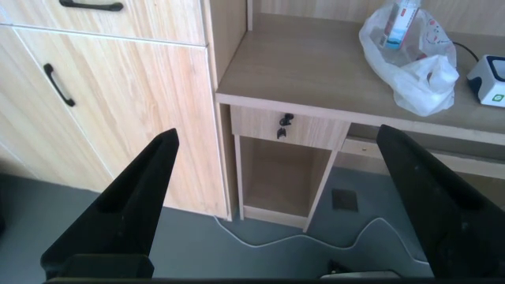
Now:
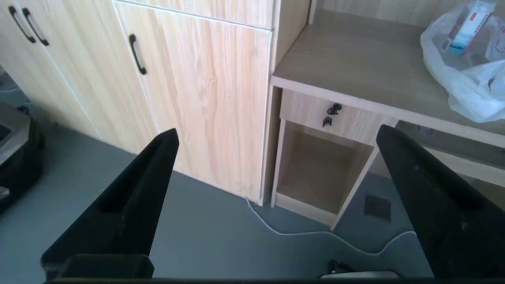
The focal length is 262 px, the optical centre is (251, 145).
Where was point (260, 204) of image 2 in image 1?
[229, 219]
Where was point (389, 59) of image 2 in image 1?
[333, 59]
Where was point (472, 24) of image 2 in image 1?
[403, 19]
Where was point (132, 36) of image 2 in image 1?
[47, 66]
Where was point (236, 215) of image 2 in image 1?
[206, 236]
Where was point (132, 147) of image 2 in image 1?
[77, 182]
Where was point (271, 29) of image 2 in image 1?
[205, 45]
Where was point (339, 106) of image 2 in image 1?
[291, 116]
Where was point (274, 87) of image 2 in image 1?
[221, 104]
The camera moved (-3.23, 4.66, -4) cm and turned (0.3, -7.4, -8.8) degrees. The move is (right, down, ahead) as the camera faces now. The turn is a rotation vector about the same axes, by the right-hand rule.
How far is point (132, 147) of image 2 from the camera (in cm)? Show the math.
Same point in image 1: (77, 182)
Lens distortion: small
Without the rotation = (77, 182) rotated by (-0.3, 7.4, 8.8) degrees = (119, 158)
Shift in x = 119 - 132 = -13 px
Pixels from centre = 119 - 251 = -132 px
Depth = (focal length * move right - pixels from centre * move ahead) / shift = (262 * (-3.23) - (-132) * (-4)) / (-13) = (-846.26 - 528) / (-13) = -1374.26 / (-13) = 105.7 cm
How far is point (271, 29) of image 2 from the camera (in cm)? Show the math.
Same point in image 1: (205, 45)
Lens distortion: small
Without the rotation = (205, 45) rotated by (-0.3, 7.4, 8.8) degrees = (255, 44)
Shift in x = 255 - 271 = -16 px
Pixels from centre = 255 - 251 = 4 px
Depth = (focal length * move right - pixels from centre * move ahead) / shift = (262 * (-3.23) - 4 * (-4)) / (-16) = (-846.26 - (-16)) / (-16) = -830.26 / (-16) = 51.9 cm
